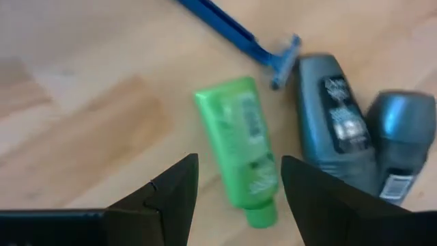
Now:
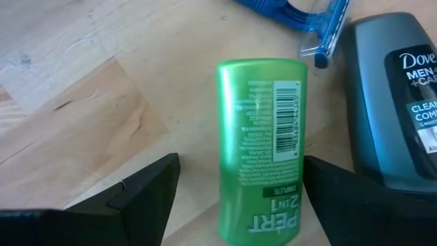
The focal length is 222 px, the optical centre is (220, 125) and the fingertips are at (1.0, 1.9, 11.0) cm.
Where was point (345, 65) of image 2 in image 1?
[294, 86]
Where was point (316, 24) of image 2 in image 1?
[275, 61]
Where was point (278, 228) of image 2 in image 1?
[266, 186]
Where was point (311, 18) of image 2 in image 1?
[273, 57]
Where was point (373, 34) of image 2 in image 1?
[310, 66]
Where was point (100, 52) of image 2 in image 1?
[127, 70]
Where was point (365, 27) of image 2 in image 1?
[306, 62]
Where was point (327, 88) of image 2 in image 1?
[283, 101]
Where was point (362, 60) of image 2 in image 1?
[304, 82]
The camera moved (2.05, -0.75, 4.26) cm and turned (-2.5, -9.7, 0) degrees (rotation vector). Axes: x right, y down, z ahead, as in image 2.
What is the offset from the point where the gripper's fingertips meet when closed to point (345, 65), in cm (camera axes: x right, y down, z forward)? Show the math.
Match in image 1: (294, 86)
Lens distortion: small
Without the rotation = (294, 86) rotated by (2.5, 9.7, 0) degrees = (340, 73)
Parallax in y = 73 - 65 = 8 px, too small to triangulate
Depth ≈ 10.0 cm
Right of the camera = (x - centre x) * depth / focal length = (345 - 220) * 10.0 / 222 = 5.6 cm
Down from the camera = (y - centre y) * depth / focal length = (65 - 125) * 10.0 / 222 = -2.7 cm
Offset = (right, down, depth) - fingertips = (5.6, -2.7, 10.0) - (1.0, 1.9, 11.0) = (4.6, -4.6, -1.0) cm
Between the fingers? no
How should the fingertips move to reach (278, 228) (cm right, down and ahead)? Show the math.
Match in image 1: (266, 186)
Lens distortion: small
Without the rotation = (266, 186) rotated by (2.5, 9.7, 0) degrees = (306, 179)
Parallax in y = 179 - 228 = -49 px
Pixels from centre = 179 - 125 = 54 px
Depth = (focal length * move down - pixels from centre * move ahead) / parallax = (222 * (-0.75) - 54 * 4.26) / (-49) = (-166.5 - 230.04) / (-49) = -396.54 / (-49) = 8.1 cm
Right of the camera = (x - centre x) * depth / focal length = (278 - 220) * 8.1 / 222 = 2.1 cm
Down from the camera = (y - centre y) * depth / focal length = (228 - 125) * 8.1 / 222 = 3.8 cm
Offset = (right, down, depth) - fingertips = (2.1, 3.8, 8.1) - (1.0, 1.9, 11.0) = (1.1, 1.9, -2.9) cm
Between the fingers? maybe
